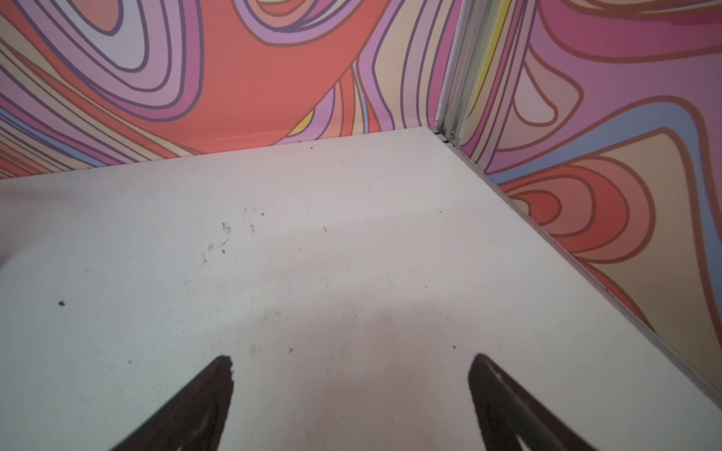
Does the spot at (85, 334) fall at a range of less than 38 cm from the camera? Yes.
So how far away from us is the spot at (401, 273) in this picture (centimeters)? Maybe 21.8 cm.
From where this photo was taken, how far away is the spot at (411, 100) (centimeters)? Roughly 41.8 cm.
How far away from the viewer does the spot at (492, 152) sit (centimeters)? 38.2 cm from the camera.
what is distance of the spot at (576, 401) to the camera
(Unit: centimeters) 15.2 cm, roughly.
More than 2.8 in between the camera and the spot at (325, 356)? Yes.
